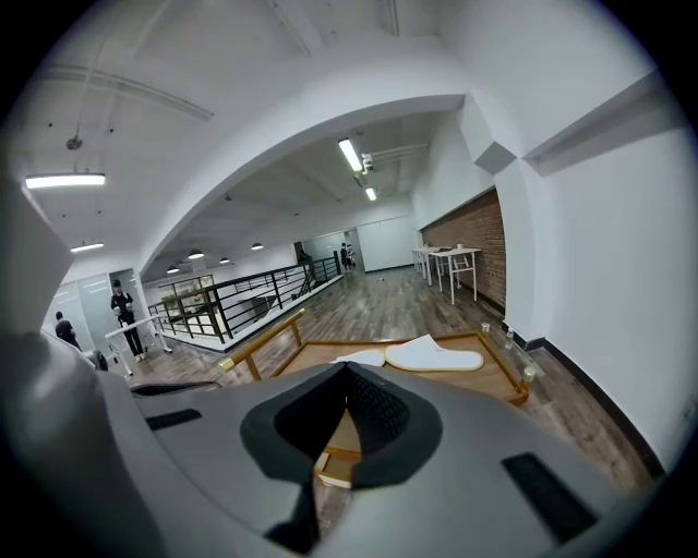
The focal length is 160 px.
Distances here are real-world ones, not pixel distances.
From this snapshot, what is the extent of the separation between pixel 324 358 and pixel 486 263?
2.385m

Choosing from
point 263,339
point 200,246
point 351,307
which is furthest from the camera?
point 200,246

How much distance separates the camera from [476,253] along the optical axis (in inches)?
81.73

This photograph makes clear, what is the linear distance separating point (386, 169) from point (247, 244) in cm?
457.6

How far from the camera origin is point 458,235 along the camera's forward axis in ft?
8.515

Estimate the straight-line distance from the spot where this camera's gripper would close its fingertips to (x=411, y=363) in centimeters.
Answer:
37.8

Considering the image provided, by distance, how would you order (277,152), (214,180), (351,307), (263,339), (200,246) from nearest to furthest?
1. (263,339)
2. (277,152)
3. (214,180)
4. (351,307)
5. (200,246)

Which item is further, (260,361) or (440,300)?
(440,300)

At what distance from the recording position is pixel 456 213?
2.481 meters

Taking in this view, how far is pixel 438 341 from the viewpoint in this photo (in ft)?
1.594

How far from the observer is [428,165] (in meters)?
2.822

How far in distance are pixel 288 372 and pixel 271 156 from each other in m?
1.875

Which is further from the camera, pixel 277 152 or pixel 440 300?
pixel 440 300

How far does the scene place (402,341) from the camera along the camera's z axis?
1.715 feet

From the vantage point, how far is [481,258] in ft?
6.400

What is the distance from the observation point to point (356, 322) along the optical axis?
2.384m

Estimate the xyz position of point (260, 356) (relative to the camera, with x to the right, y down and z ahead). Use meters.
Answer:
(-1.099, 0.924, 1.835)

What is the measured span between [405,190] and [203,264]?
6.965 metres

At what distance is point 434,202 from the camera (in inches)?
122.60

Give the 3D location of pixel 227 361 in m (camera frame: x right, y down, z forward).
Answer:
(-0.297, 0.192, 0.332)

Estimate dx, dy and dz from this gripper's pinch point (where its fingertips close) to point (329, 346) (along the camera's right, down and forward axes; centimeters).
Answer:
(-6.1, 18.8, 50.4)

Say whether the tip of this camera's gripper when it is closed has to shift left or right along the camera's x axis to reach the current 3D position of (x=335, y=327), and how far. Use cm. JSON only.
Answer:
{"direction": "left", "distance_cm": 17.2}

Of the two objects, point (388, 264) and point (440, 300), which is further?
point (388, 264)

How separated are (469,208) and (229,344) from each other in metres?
4.121

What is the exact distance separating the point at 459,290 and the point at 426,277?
147.0 cm

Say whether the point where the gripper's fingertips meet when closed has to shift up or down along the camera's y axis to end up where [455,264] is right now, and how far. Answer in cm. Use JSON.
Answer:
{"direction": "up", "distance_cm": 32.8}

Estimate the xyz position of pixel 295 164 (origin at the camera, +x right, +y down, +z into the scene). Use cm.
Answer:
(-107.8, -245.1, 286.8)
